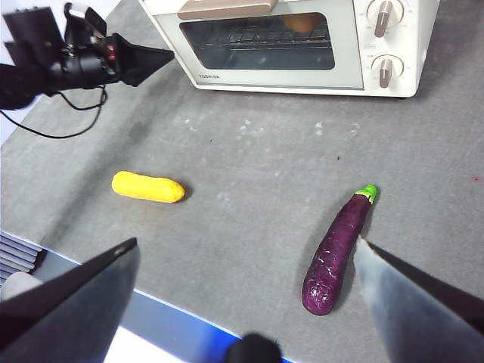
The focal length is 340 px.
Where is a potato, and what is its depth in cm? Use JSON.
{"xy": [302, 23], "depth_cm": 41.7}
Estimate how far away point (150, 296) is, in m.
0.458
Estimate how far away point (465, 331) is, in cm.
7.6
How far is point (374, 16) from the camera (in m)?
0.367
